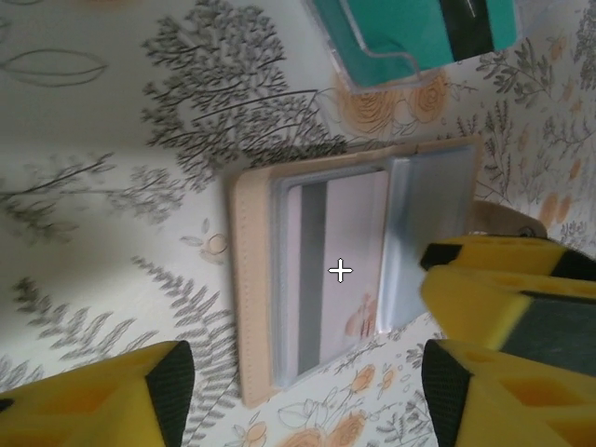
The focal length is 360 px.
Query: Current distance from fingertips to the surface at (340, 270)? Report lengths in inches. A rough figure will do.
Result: 3 inches in a straight line.
